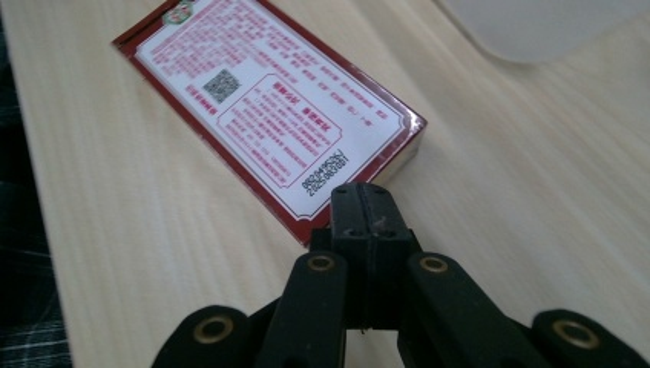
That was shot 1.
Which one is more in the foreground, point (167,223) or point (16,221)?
point (167,223)
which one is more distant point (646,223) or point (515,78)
point (515,78)
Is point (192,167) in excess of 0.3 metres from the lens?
No
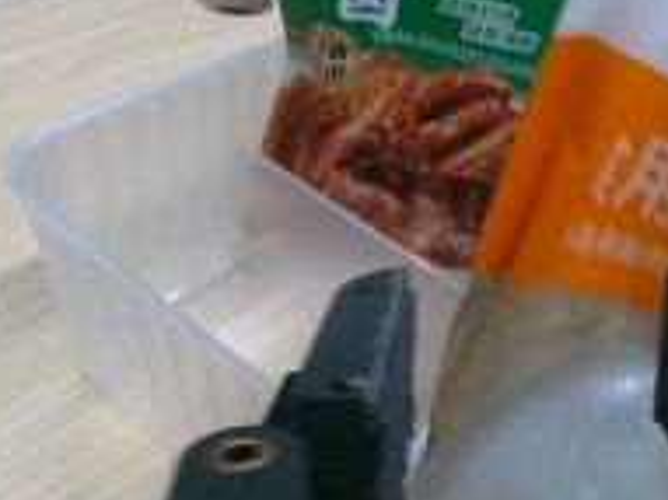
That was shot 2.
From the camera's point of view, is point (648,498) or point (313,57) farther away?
point (313,57)
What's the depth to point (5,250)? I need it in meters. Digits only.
0.338
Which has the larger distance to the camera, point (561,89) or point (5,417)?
point (5,417)
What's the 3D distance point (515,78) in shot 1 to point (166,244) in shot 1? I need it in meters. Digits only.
0.159
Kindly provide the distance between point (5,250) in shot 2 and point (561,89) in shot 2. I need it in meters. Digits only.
0.272
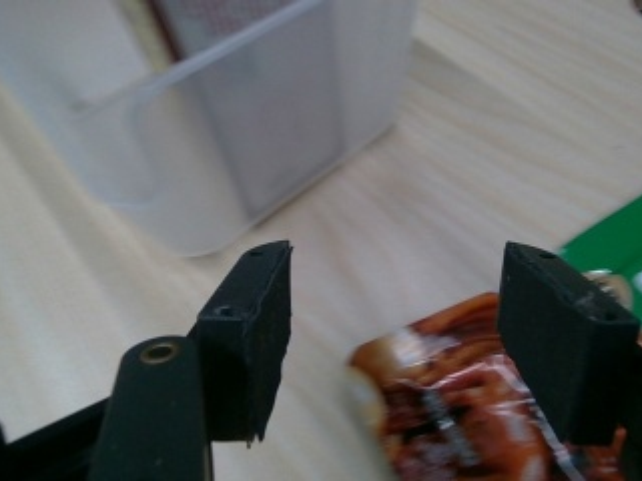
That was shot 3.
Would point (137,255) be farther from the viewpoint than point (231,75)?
Yes
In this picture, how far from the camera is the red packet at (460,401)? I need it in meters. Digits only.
0.139
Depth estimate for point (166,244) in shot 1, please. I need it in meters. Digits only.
0.133
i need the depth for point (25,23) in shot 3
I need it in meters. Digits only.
0.256
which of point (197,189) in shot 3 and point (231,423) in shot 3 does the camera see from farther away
point (197,189) in shot 3
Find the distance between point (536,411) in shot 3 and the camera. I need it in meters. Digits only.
0.134
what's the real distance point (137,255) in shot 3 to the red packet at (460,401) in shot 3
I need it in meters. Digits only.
0.142
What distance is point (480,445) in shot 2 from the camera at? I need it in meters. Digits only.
0.137
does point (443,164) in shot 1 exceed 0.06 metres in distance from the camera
Yes
